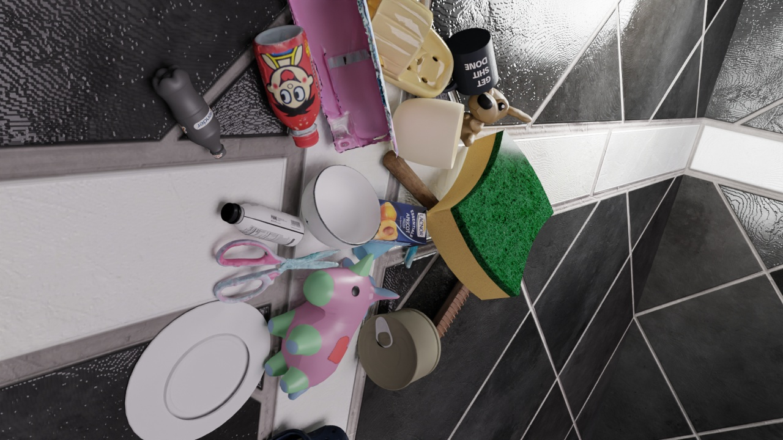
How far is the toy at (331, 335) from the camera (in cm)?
82.1
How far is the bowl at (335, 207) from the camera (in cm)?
75.8
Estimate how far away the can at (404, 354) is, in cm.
96.6
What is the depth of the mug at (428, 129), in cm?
83.5
